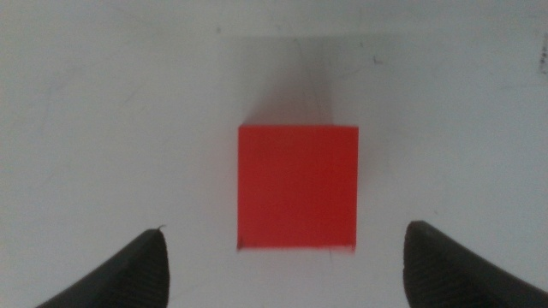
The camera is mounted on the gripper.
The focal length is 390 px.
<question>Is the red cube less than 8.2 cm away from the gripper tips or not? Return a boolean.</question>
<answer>true</answer>
